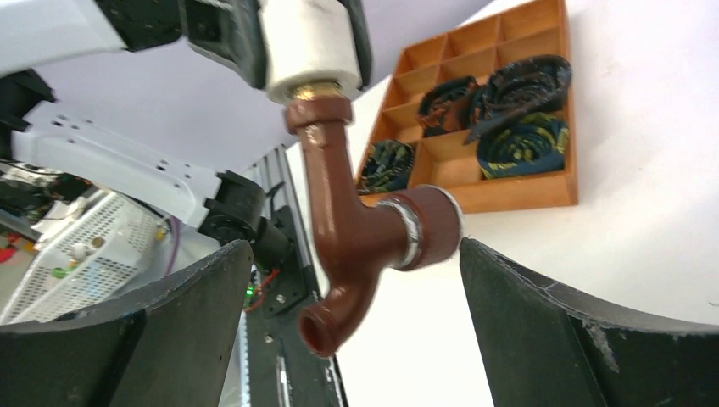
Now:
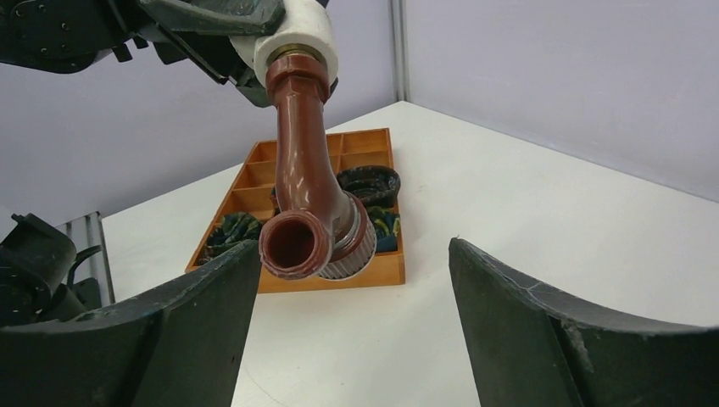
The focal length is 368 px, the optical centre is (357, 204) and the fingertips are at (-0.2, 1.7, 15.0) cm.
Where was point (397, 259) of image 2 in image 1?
[564, 179]
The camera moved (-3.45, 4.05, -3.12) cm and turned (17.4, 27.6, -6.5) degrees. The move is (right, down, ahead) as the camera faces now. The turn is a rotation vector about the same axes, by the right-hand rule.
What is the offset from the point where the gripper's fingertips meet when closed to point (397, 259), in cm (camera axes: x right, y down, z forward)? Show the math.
Match in image 1: (564, 179)
Lens distortion: small
Without the rotation = (564, 179) rotated by (-17.4, -27.6, 6.5) degrees = (366, 302)
Disparity in y = 302 − 259 = 43 px
Pixels from centre = 302 − 204 = 98 px
Depth = (focal length × move down − pixels from centre × move ahead) ÷ disparity = (368 × 4.05 − 98 × (-3.12)) ÷ 43 = (1490.4 − (-305.76)) ÷ 43 = 1796.16 ÷ 43 = 41.8 cm
Right of the camera = (x − centre x) × depth ÷ focal length = (397 − 357) × 41.8 ÷ 368 = 4.5 cm
Down from the camera = (y − centre y) × depth ÷ focal length = (259 − 204) × 41.8 ÷ 368 = 6.2 cm
From the fingertips = (right, down, depth) − fingertips = (4.5, 6.2, 41.8) − (-0.2, 1.7, 15.0) = (4.7, 4.5, 26.8) cm
Would the fingertips close on that exact spot? no
